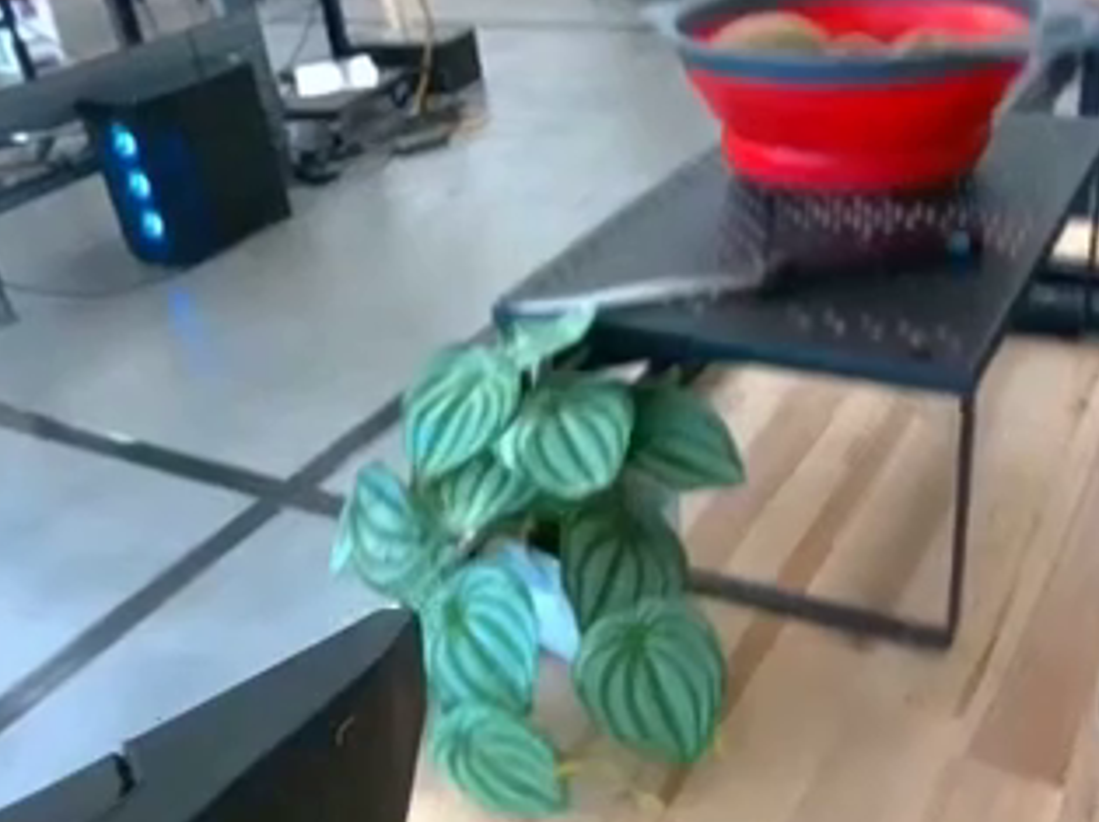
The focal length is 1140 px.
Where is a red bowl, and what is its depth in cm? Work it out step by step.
Position in the image: (869, 120)
Endpoints: (694, 82), (1016, 82)
Apparent size = 1016 - 694 = 322 px
Physical size ≈ 15.2 cm
Distance from the camera = focal length · physical size / apparent size = 1140 · 15.2 / 322 = 53.8 cm
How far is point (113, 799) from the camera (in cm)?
7.0
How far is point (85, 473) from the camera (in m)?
2.492
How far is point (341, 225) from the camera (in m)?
3.699
